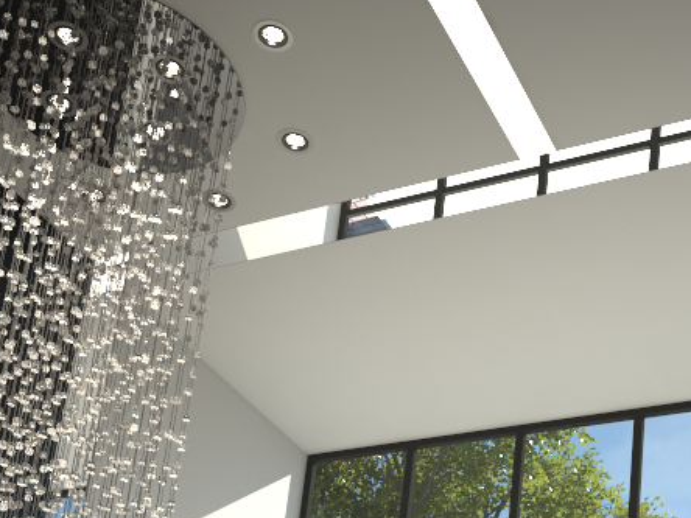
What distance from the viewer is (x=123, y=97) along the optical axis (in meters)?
6.58

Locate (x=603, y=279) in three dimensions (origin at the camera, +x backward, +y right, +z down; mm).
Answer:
(-8136, 1497, 108)

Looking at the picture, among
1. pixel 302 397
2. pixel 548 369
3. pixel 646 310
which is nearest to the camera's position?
pixel 646 310

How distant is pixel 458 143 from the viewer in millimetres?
7371

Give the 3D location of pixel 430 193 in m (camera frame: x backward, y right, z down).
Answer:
(-7.72, 0.46, -0.33)

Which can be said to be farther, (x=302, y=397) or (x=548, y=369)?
(x=302, y=397)

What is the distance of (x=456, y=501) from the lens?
9584 mm

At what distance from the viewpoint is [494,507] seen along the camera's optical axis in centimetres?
941

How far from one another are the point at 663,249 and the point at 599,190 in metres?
0.62

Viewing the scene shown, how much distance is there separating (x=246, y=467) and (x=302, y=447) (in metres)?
0.79

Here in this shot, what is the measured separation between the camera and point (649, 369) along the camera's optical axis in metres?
8.86

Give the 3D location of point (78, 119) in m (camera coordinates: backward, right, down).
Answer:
(-7.05, -1.27, -0.62)

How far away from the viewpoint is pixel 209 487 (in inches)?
363

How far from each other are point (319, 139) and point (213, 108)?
0.56 metres

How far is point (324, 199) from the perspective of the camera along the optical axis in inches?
310

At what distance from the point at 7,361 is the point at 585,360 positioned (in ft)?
13.3

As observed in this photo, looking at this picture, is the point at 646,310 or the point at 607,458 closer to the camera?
the point at 646,310

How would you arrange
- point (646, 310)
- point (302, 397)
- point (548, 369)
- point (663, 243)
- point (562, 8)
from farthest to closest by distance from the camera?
point (302, 397) > point (548, 369) > point (646, 310) > point (663, 243) > point (562, 8)

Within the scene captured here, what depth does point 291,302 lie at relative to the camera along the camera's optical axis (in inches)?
345

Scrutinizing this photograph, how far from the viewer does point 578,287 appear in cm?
823

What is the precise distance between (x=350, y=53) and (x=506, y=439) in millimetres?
3631

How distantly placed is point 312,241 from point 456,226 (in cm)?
87
